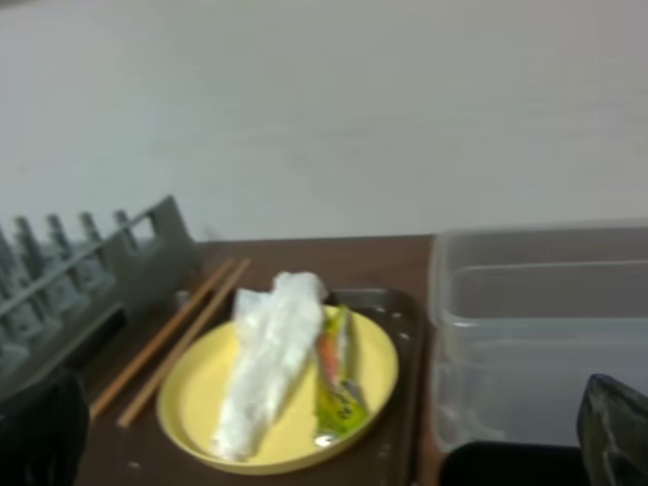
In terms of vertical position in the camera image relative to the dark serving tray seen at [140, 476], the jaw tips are further up.
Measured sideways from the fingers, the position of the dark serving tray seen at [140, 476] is 0.13 m left.
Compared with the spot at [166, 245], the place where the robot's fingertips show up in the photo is lower.
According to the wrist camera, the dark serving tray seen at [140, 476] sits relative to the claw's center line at 0.22 m down.
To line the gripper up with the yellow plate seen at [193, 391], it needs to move 0.11 m left.
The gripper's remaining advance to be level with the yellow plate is 0.24 m.
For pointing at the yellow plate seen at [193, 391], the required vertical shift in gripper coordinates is down.
